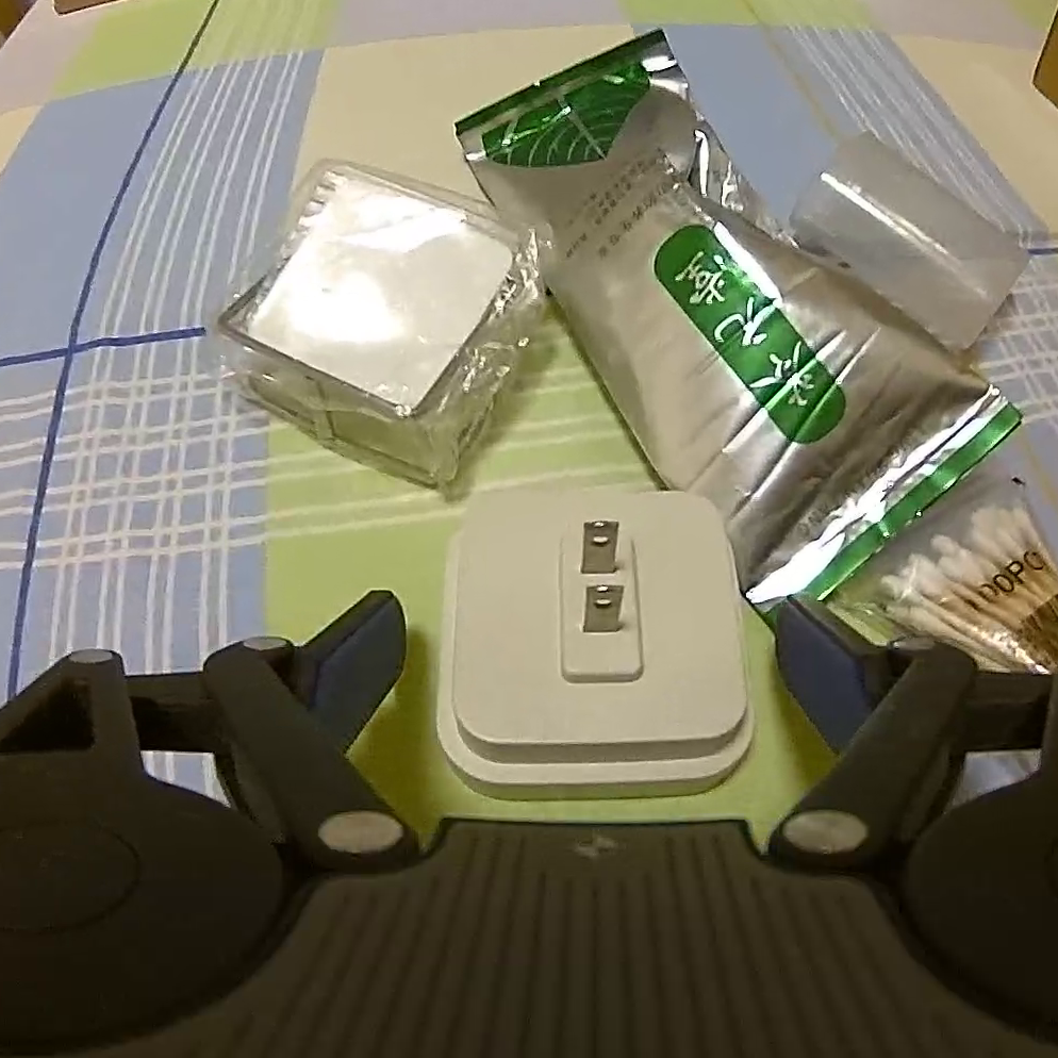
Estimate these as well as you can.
Measured across, the white charger comes to 5.7 centimeters.
In camera coordinates, the silver foil pouch seen at x=773, y=389 has a depth of 18.7 centimeters.
From where the picture was taken, the white charger is about 14.0 centimeters away.
